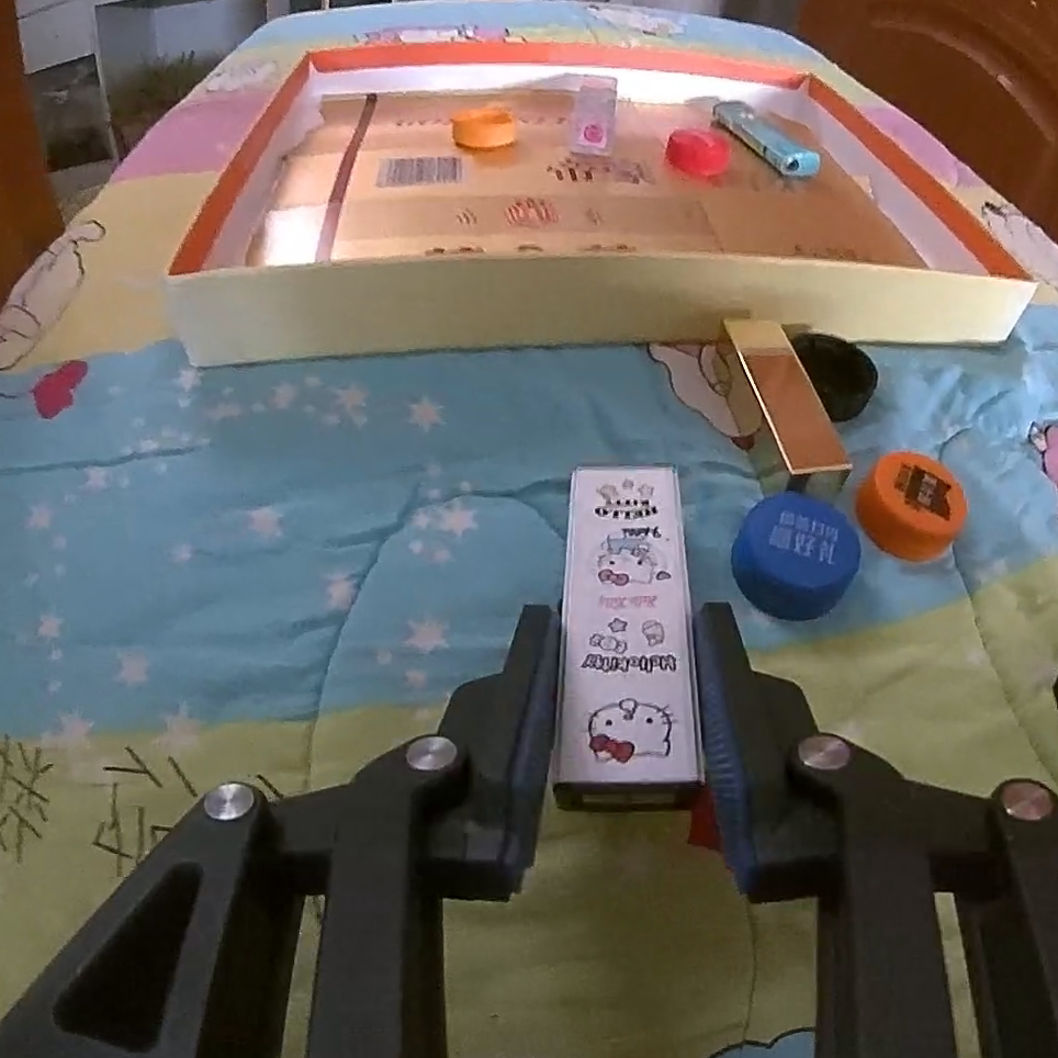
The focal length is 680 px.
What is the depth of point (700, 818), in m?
0.117
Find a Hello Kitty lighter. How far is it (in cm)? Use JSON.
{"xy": [627, 696], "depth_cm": 11.3}
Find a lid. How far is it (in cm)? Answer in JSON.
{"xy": [798, 552], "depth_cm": 14.7}
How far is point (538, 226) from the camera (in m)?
0.240
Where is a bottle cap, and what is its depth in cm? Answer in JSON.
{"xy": [908, 503], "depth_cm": 16.2}
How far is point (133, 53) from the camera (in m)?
1.223
